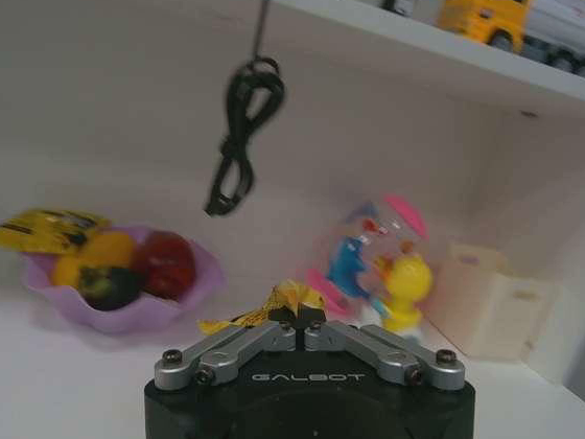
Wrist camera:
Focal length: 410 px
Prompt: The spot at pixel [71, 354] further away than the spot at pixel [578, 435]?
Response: no

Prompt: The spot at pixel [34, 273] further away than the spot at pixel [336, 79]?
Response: no

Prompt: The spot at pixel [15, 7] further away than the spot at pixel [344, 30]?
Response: yes

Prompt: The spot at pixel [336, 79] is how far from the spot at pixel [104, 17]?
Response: roughly 29.4cm

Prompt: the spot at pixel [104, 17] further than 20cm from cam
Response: yes

